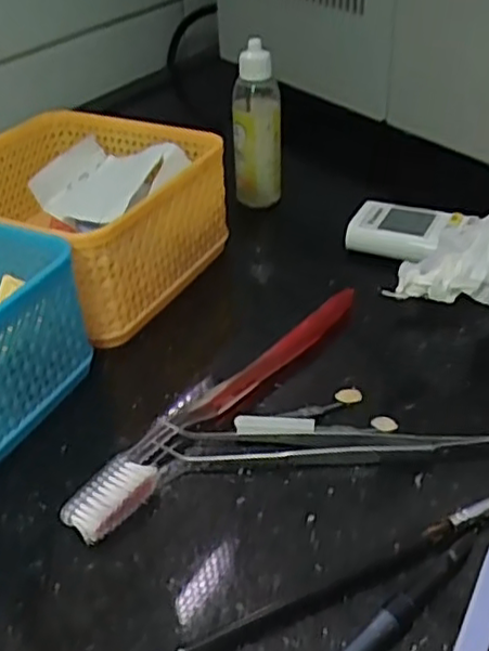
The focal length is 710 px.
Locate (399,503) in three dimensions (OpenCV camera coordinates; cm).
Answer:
(5.9, 6.8, 26.9)

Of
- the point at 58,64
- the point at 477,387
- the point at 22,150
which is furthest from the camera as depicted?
the point at 58,64

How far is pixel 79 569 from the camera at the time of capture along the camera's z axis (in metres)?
0.25

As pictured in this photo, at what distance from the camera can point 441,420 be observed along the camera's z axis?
0.985 ft

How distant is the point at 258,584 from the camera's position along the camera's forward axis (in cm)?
24.1

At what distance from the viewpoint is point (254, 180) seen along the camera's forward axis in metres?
0.50

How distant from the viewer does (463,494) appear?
0.877ft

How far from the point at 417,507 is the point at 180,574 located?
0.09 meters

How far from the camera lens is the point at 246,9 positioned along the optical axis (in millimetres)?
655

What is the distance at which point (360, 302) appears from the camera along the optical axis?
0.37 m

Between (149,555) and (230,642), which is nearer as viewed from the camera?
(230,642)

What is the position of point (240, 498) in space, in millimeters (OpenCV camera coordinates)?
(-2, 67, 271)

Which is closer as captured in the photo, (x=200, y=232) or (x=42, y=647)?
(x=42, y=647)

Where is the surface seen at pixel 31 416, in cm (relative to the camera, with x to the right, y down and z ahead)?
(-9.1, 3.9, 30.3)

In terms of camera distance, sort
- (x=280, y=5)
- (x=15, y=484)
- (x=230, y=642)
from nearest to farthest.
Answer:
(x=230, y=642), (x=15, y=484), (x=280, y=5)

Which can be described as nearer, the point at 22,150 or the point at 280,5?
the point at 22,150

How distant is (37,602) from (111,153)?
286mm

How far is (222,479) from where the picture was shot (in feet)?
0.92

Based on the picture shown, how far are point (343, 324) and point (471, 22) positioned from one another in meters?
0.27

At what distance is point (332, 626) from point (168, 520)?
74 millimetres

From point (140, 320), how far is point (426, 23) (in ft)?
1.00

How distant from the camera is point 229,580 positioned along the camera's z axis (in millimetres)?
242
